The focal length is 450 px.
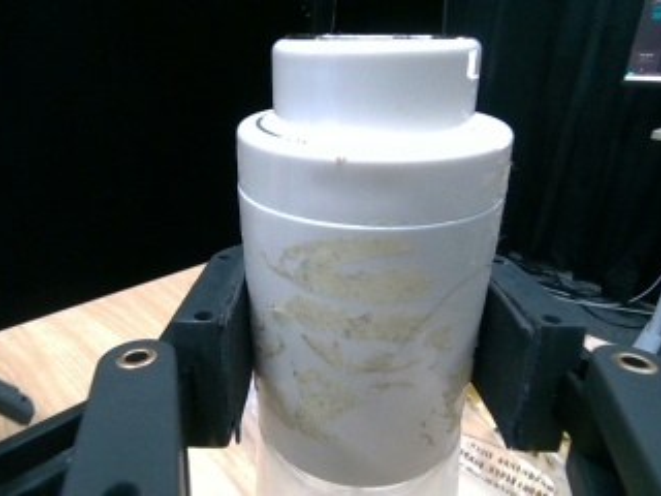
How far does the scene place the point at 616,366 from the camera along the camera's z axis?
6.4 centimetres

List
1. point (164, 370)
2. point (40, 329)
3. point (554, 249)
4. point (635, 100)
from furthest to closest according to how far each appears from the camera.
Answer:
point (554, 249) > point (635, 100) > point (40, 329) > point (164, 370)

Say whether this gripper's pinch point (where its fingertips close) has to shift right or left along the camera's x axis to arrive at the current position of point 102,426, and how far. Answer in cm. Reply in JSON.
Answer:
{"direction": "left", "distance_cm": 3.3}

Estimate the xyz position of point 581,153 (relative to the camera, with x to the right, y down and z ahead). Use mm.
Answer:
(1014, -381, 1837)

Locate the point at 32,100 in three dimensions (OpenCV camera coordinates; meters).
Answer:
(-0.663, -0.328, 0.970)

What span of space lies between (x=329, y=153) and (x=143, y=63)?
1.234 metres

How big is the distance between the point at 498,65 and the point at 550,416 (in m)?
1.988

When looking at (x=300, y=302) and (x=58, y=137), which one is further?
(x=58, y=137)

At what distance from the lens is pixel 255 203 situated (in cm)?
7.0

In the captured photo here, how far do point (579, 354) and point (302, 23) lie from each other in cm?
150.9

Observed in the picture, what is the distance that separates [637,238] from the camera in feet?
5.820

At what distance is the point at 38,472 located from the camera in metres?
0.059

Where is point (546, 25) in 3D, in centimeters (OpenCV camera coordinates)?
(81.8, -84.3, 171.6)

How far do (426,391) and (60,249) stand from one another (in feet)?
4.061

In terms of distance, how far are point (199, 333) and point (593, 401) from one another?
0.190ft

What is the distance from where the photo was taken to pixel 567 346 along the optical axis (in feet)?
0.229

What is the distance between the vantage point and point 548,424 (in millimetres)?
75

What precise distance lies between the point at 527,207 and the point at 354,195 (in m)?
2.125

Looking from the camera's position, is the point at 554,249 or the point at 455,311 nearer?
the point at 455,311

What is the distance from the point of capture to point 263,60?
1.343m

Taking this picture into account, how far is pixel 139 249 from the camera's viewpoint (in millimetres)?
1246

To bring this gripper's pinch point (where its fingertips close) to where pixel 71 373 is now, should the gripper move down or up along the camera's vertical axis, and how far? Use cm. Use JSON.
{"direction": "down", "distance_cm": 10.4}

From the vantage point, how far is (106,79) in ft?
3.487

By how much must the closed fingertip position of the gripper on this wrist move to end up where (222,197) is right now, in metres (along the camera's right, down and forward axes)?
(-0.343, -0.164, 1.272)

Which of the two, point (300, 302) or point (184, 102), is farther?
point (184, 102)

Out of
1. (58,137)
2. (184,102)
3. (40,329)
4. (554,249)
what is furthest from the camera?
(554,249)

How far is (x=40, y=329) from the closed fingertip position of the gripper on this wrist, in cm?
45.8
